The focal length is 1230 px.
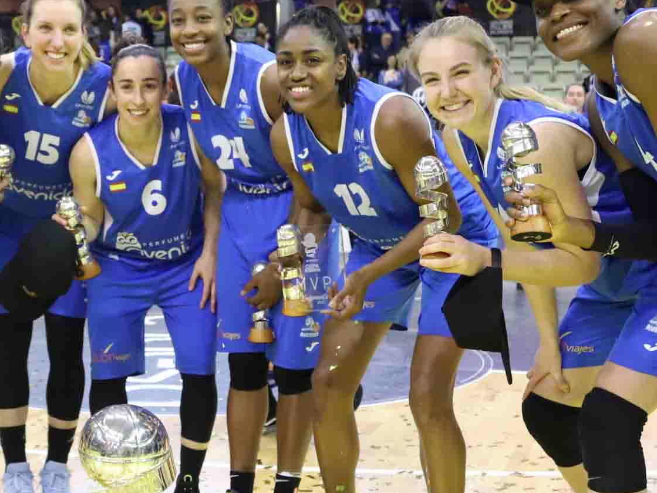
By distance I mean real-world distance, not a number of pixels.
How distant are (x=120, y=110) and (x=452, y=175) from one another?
3.85 feet

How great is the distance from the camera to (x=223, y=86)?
13.5 feet

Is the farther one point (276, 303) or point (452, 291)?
point (276, 303)

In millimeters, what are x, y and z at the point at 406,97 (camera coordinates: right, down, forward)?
(222, -442, 3746)

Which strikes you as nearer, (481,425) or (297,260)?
(297,260)

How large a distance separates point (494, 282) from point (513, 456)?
2529mm

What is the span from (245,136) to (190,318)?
675 millimetres

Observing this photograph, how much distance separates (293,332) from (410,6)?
18.0 metres

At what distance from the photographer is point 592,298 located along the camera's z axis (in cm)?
370

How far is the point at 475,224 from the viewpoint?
3.95 metres

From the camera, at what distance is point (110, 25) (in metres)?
22.1

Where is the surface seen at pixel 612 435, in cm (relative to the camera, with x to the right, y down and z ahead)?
(68, 46, 311)

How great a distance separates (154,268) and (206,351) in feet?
1.18

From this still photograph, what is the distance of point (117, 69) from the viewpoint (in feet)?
13.7

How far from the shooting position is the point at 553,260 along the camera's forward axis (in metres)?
3.18

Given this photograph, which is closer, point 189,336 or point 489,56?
point 489,56

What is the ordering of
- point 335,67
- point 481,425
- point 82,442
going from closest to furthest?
point 82,442, point 335,67, point 481,425

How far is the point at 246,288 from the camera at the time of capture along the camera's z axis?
405cm

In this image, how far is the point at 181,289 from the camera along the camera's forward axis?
14.3 ft

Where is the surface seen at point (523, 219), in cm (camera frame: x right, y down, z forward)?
(44, -6, 295)

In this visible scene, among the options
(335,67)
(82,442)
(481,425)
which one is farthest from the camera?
(481,425)

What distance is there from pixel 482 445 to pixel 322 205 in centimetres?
218

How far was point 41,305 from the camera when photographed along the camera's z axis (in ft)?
14.2
